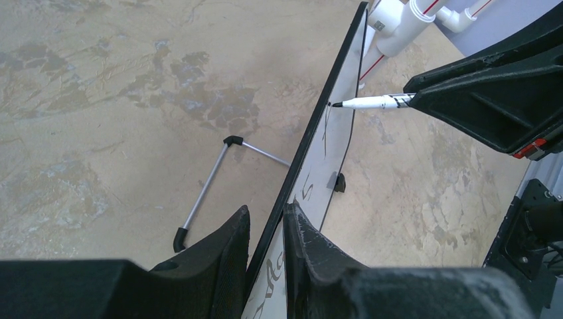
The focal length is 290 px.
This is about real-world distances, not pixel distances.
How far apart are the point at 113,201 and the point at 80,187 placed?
36mm

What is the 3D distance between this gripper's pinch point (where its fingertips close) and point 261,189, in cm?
21.9

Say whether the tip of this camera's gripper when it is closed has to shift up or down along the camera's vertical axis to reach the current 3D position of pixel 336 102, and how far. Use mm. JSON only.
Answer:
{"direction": "up", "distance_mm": 67}

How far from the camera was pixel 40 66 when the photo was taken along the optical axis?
0.33 metres

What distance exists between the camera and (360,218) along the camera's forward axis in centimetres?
40.0

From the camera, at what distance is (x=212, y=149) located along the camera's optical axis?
1.186ft

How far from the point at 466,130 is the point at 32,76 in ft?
1.44

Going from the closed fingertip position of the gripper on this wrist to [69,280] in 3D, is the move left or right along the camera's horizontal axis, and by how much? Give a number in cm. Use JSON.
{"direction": "left", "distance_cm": 1.7}

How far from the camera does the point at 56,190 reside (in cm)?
29.0

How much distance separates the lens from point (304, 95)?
44.2 cm

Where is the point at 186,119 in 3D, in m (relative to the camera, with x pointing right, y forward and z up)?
(-0.127, 0.363, 0.053)

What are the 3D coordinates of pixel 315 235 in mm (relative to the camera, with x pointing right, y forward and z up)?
(10, 98, -25)

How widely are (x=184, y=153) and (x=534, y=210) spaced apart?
0.58 meters

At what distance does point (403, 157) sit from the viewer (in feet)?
1.53

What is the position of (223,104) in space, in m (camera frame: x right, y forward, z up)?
(-0.086, 0.390, 0.079)

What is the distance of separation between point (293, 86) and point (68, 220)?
329 millimetres

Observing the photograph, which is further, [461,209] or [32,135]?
[461,209]

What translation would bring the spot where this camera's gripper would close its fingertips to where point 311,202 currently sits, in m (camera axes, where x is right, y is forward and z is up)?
(0.028, 0.076, -0.007)

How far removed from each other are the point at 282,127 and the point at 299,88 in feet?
0.26

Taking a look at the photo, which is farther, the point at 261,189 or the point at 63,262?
the point at 261,189

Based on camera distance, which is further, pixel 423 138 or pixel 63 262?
pixel 423 138

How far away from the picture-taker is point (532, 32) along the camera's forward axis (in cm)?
18.4

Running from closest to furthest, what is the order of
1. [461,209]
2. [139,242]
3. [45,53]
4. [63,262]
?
[63,262] → [139,242] → [45,53] → [461,209]

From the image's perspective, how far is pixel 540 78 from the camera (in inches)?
6.66

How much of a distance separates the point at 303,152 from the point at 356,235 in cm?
26.4

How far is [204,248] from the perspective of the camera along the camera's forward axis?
3.39 inches

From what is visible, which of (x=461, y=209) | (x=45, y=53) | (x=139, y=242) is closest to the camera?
(x=139, y=242)
